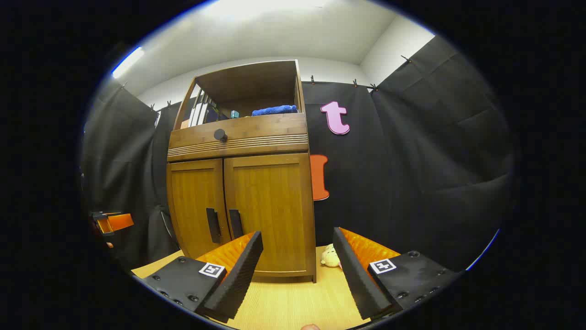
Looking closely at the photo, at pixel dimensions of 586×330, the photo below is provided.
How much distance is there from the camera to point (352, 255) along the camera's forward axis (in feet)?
0.280

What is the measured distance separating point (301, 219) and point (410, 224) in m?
0.776

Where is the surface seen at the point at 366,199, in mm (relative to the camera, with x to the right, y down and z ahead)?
(492, 241, 897)

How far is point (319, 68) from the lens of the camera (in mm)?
1649

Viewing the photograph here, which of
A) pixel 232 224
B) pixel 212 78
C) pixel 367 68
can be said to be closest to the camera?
pixel 232 224

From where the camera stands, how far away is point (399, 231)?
724mm

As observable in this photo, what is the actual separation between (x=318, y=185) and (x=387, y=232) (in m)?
0.673

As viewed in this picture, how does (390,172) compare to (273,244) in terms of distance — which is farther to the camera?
(390,172)

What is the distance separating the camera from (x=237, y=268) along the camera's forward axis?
7.2 centimetres

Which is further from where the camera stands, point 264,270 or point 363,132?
point 363,132

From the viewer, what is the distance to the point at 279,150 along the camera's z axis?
1.528 ft

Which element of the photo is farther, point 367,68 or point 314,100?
point 367,68

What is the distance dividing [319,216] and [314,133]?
0.633 m

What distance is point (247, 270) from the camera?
8.4cm

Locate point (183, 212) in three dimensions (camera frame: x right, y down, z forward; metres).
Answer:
(-0.428, 0.195, 0.425)

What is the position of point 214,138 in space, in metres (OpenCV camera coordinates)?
(-0.289, -0.123, 0.468)

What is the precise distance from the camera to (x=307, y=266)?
0.424 meters

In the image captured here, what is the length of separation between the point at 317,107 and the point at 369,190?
773 millimetres

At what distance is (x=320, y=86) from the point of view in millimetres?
1067

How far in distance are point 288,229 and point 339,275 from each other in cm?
42.2

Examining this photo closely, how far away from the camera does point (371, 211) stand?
877 mm

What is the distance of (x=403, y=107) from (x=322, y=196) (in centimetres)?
95.2

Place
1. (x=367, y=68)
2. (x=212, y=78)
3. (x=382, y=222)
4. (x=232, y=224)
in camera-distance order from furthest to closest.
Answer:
(x=367, y=68)
(x=382, y=222)
(x=212, y=78)
(x=232, y=224)
